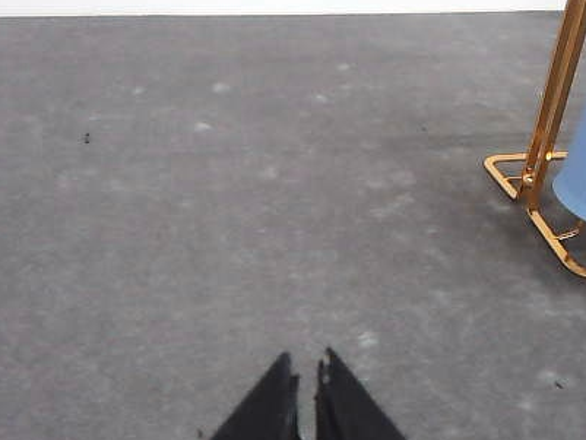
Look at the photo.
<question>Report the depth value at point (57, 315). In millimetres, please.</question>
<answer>304</answer>
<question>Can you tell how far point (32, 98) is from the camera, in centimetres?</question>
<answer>50.4</answer>
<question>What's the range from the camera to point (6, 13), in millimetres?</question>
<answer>666</answer>
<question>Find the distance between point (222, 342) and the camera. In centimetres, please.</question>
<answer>29.1</answer>
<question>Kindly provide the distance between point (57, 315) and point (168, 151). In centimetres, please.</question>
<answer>16.4</answer>
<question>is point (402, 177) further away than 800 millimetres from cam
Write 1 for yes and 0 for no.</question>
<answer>0</answer>
